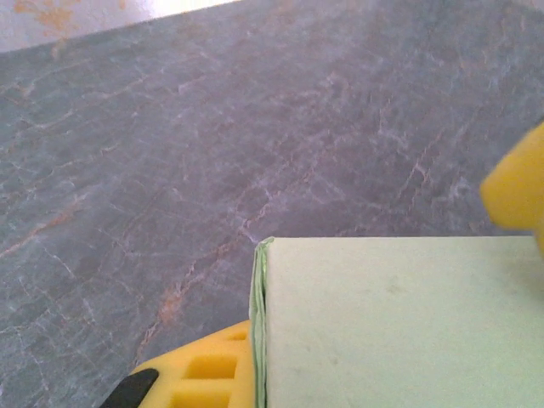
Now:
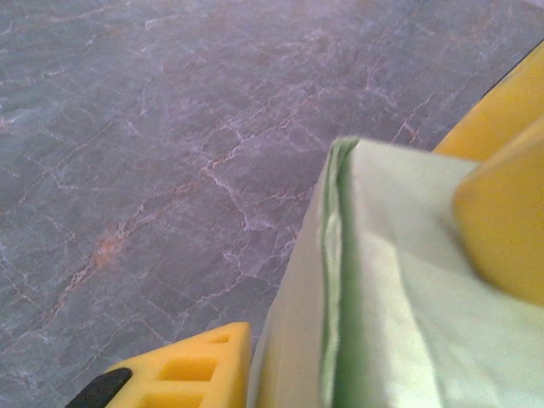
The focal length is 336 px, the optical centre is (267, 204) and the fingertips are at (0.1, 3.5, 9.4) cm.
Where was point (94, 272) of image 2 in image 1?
[161, 328]
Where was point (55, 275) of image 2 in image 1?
[132, 332]
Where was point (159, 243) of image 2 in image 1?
[209, 299]
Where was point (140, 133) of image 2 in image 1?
[185, 198]
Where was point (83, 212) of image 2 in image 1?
[147, 276]
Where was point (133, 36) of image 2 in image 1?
[169, 103]
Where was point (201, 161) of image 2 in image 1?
[237, 220]
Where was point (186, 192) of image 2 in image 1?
[227, 251]
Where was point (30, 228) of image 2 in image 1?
[108, 292]
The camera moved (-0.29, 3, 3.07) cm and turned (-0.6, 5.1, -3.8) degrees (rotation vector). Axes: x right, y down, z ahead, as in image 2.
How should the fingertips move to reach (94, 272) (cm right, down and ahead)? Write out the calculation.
In image 1: (161, 328)
Lens distortion: small
Corrected for the turn = (161, 328) rotated by (0.6, -5.1, 3.8) degrees = (119, 320)
Shift in y = 320 - 272 = 48 px
Pixels from centre = 320 - 204 = 116 px
Depth = (focal length · move down - pixels from centre · move ahead) / shift = (336 · 3 - 116 · 3.07) / 48 = (1008 - 356.12) / 48 = 651.88 / 48 = 13.6 cm
Right of the camera = (x - centre x) · depth / focal length = (94 - 267) · 13.6 / 336 = -7.0 cm
Down from the camera = (y - centre y) · depth / focal length = (272 - 204) · 13.6 / 336 = 2.8 cm
Offset = (right, down, depth) - fingertips = (-7.0, 2.8, 13.6) - (0.1, 3.5, 9.4) = (-7.1, -0.7, 4.2) cm
Between the fingers? no
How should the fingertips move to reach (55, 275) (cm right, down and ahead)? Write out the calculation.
In image 1: (132, 332)
Lens distortion: small
Corrected for the turn = (132, 332) rotated by (0.6, -5.1, 3.8) degrees = (88, 323)
Shift in y = 323 - 275 = 48 px
Pixels from centre = 323 - 204 = 119 px
Depth = (focal length · move down - pixels from centre · move ahead) / shift = (336 · 3 - 119 · 3.07) / 48 = (1008 - 365.33) / 48 = 642.67 / 48 = 13.4 cm
Right of the camera ≈ -8.6 cm
Down from the camera ≈ 2.9 cm
Offset = (right, down, depth) - fingertips = (-8.6, 2.9, 13.4) - (0.1, 3.5, 9.4) = (-8.7, -0.6, 4.0) cm
Between the fingers? no
